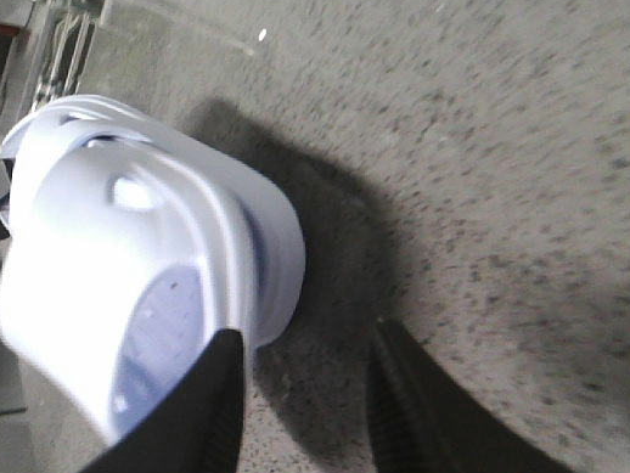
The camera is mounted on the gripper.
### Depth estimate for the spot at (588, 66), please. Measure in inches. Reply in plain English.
From the lens, the spot at (588, 66) is about 6.8 in away.

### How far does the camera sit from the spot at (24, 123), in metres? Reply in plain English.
The spot at (24, 123) sits 0.358 m from the camera.

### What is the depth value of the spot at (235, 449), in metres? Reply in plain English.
Relative to the camera, the spot at (235, 449) sits at a depth of 0.100 m.

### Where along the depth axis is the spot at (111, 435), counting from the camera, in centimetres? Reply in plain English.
Looking through the camera, the spot at (111, 435) is about 19.1 cm away.

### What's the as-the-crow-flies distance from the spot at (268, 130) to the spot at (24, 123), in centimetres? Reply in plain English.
A string stretched from the spot at (268, 130) to the spot at (24, 123) would measure 15.4 cm.

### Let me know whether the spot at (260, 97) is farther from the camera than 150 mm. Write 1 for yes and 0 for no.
1

